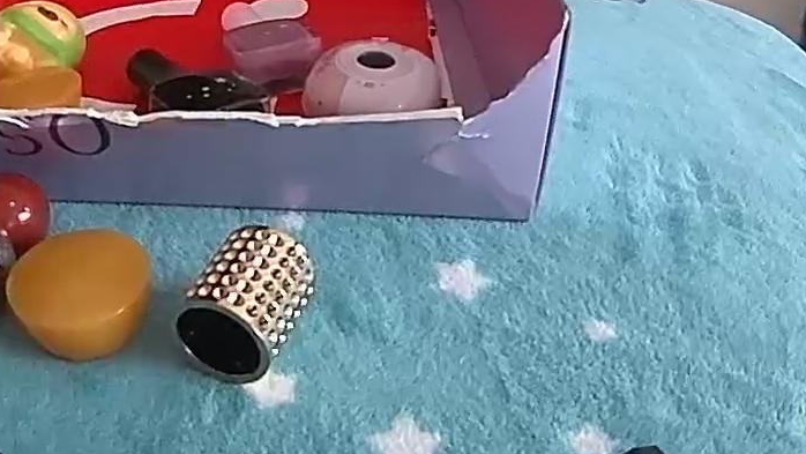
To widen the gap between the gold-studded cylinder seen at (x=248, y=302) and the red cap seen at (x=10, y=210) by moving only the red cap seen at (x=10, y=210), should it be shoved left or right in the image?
left

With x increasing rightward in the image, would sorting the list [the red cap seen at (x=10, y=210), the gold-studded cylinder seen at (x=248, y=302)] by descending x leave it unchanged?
no

